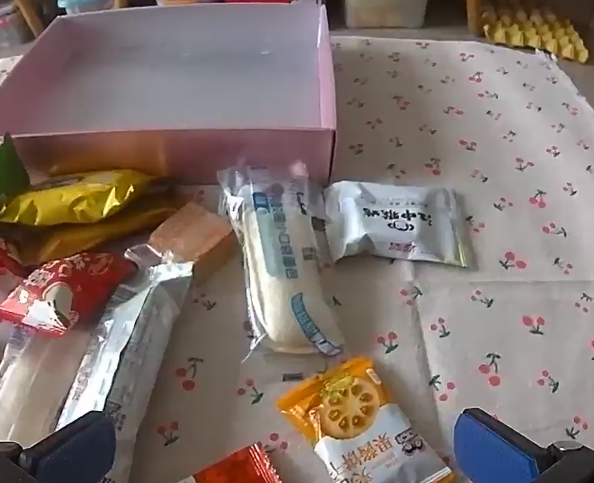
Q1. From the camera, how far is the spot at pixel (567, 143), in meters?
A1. 0.363

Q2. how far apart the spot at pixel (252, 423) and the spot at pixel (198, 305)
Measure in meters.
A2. 0.073

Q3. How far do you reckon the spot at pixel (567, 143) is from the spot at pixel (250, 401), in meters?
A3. 0.306

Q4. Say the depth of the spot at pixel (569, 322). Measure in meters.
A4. 0.263

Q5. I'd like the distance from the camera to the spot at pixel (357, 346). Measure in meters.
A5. 0.254

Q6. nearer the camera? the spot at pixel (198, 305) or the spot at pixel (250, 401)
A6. spot at pixel (250, 401)

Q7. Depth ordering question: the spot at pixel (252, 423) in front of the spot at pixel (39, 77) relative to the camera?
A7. yes

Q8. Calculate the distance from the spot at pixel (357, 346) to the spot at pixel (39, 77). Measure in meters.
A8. 0.354

